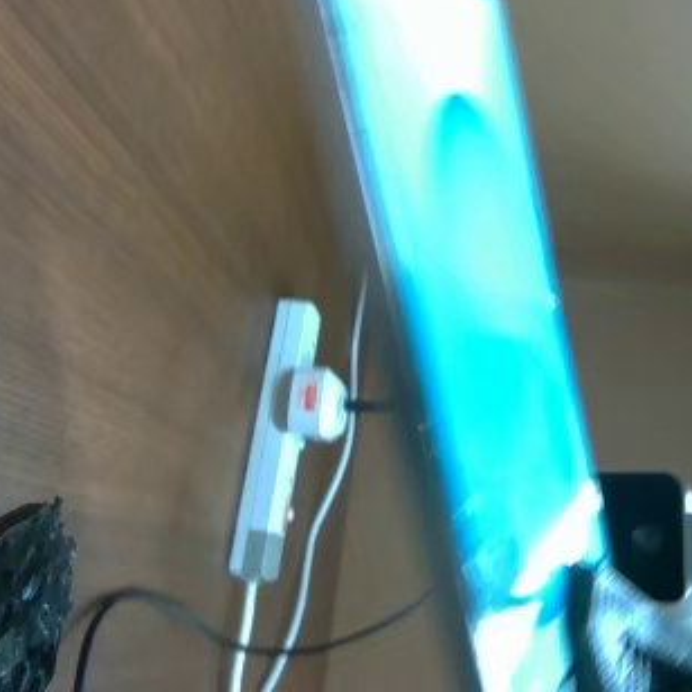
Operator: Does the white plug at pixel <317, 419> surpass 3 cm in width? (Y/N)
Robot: Y
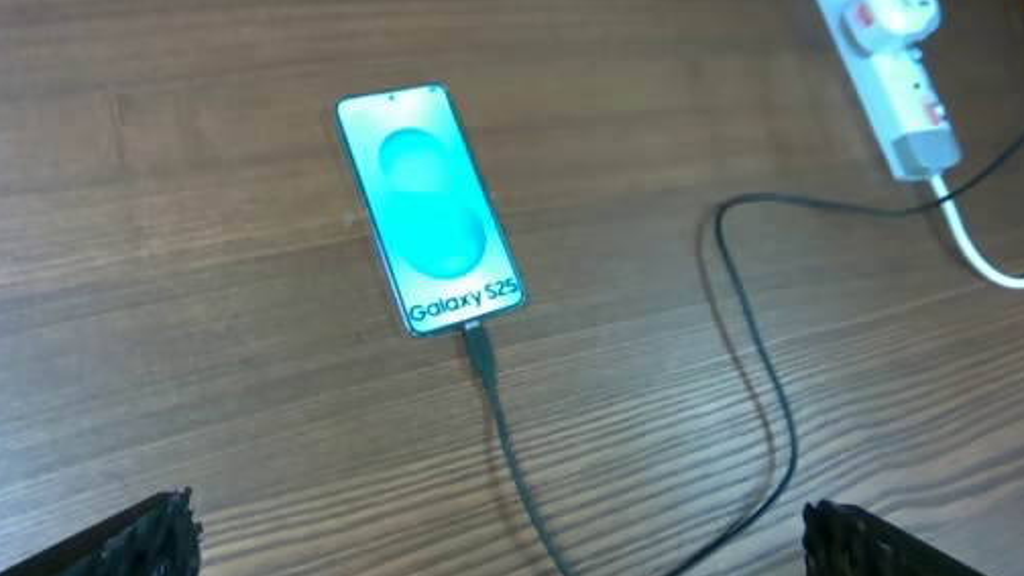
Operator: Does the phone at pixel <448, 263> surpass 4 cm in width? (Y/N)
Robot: Y
